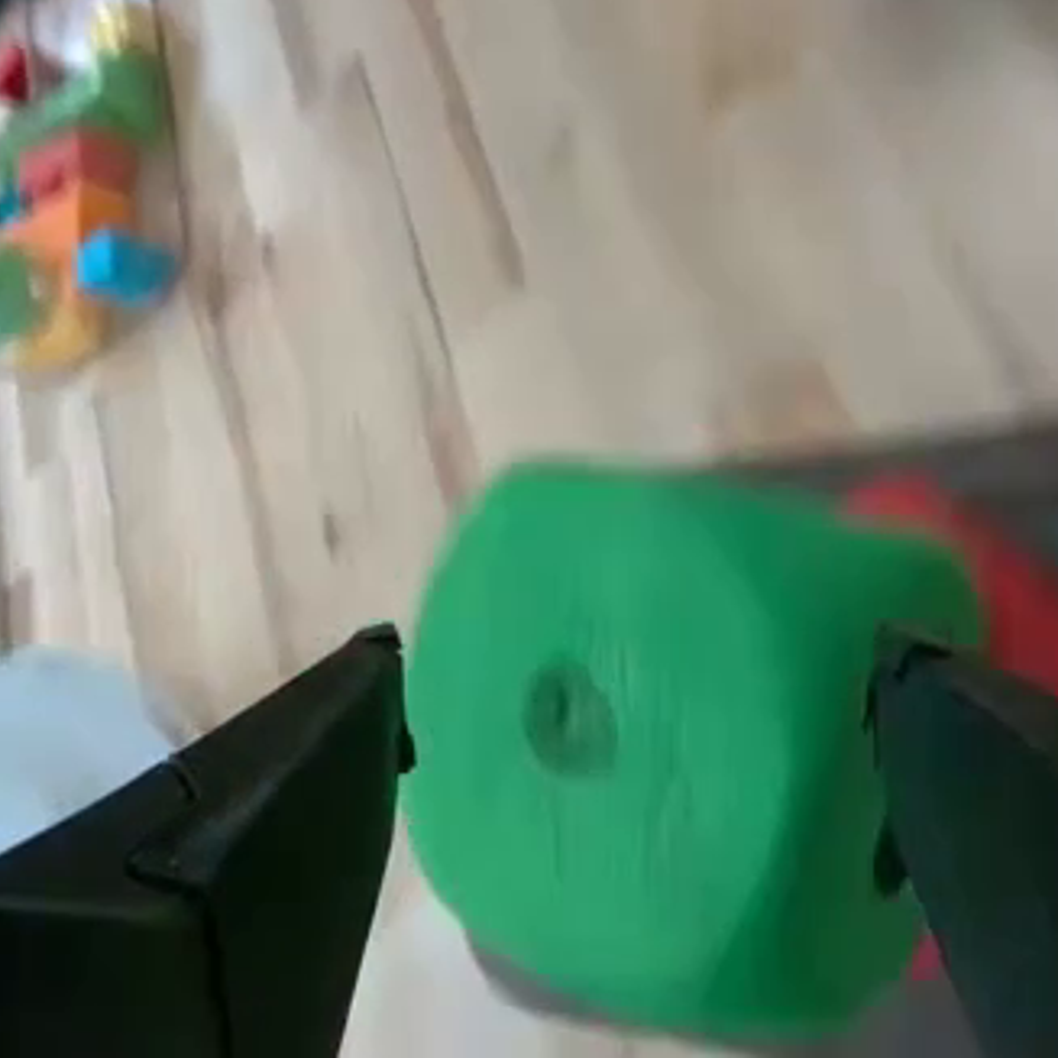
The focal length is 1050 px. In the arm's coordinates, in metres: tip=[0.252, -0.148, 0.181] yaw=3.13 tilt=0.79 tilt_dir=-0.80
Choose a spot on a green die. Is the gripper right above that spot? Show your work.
Green die: at (668, 752)
Going straight down, the gripper lands at: (769, 667)
Error right in the picture ≈ -0.015 m
Error up in the picture ≈ -0.011 m
Picture right, in the arm's axes = (cos(yaw), sin(yaw)) = (cos(3.13), sin(3.13)) = (-1.000, 0.012)
Picture up, in the arm's axes = (-sin(yaw), cos(yaw)) = (-0.012, -1.000)
Move = error right × picture right + error up × picture up = -0.015 × (-1.000, 0.012) + (-0.011) × (-0.012, -1.000) = (0.015, 0.011) m
Target = tip + move = (0.252, -0.148) + (0.015, 0.011) = (0.267, -0.137) m
Distance to move = √(0.015² + 0.011²) = 0.019 m
Lined up (within 0.02 m)? 0.019 < 0.02, so yes
